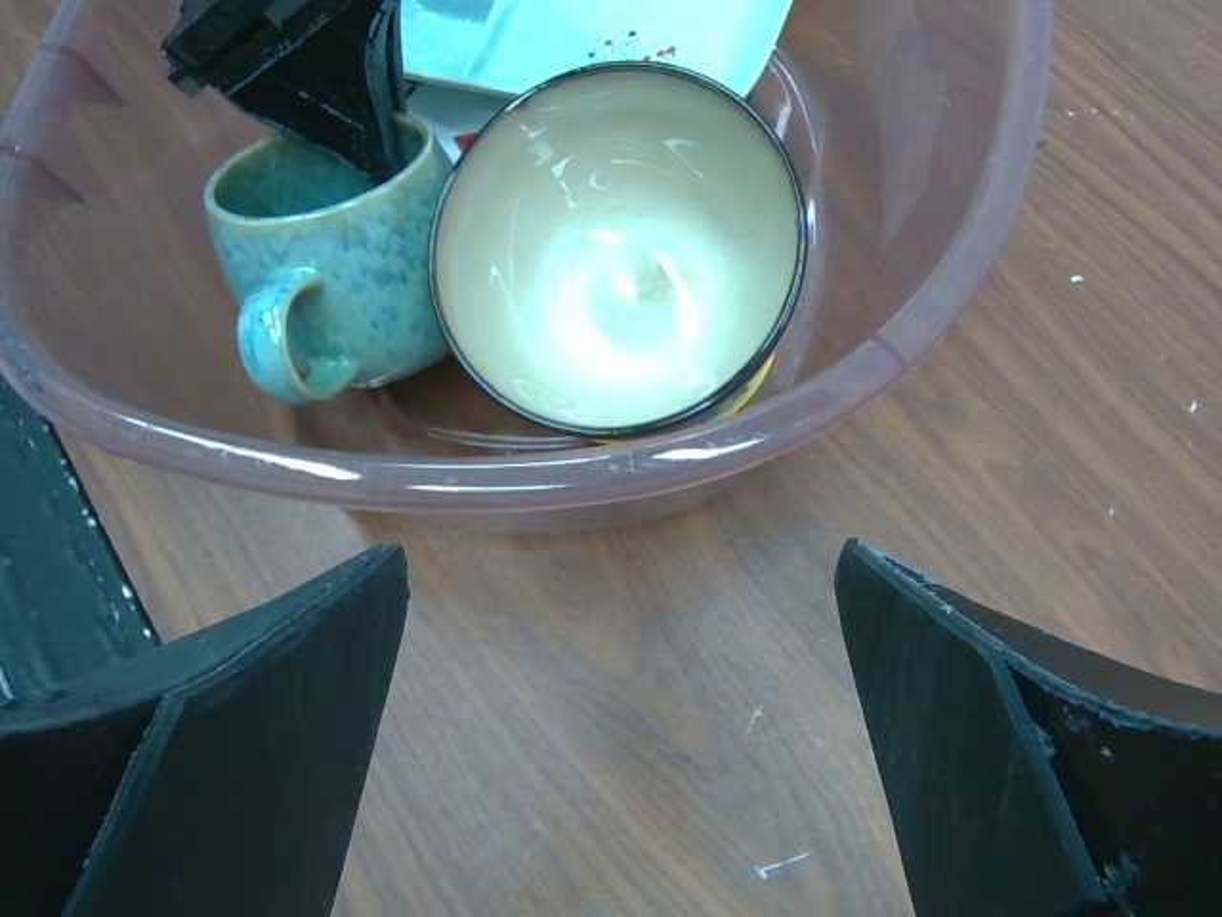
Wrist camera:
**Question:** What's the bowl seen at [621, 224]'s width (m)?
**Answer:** 0.127

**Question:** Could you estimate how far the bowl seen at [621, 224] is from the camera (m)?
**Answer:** 0.298

